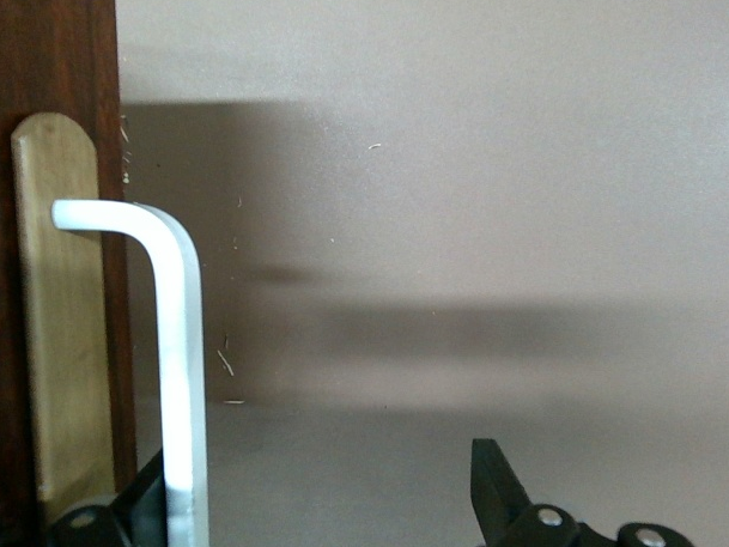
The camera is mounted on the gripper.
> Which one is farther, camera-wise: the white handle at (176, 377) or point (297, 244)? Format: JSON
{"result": "point (297, 244)"}
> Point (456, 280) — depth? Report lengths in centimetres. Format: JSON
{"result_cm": 26}
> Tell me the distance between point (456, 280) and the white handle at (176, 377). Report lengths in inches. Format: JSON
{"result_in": 7}
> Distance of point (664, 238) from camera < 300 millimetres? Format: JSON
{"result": true}
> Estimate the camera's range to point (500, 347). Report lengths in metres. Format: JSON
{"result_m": 0.26}
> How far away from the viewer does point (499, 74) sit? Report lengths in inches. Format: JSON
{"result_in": 10}
